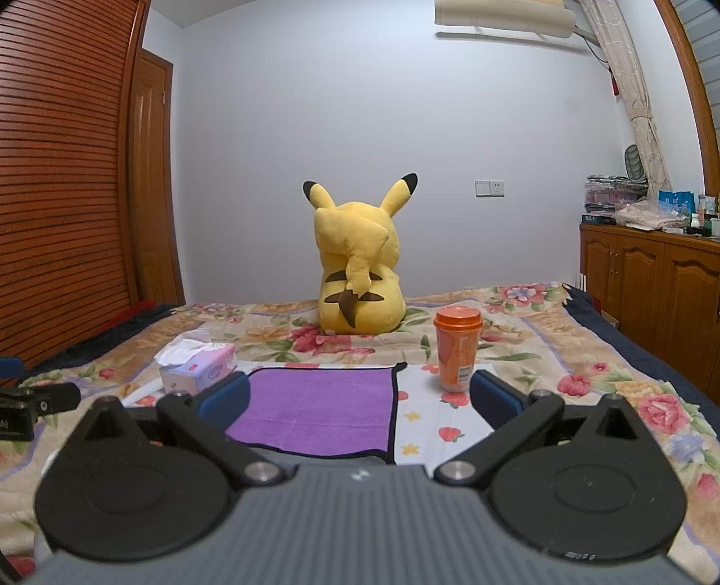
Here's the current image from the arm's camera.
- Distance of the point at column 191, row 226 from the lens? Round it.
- The depth is 200 centimetres.
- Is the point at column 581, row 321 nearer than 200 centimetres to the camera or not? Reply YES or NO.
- YES.
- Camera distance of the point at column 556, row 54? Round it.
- 147 centimetres.
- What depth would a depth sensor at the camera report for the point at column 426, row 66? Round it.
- It's 163 centimetres away.
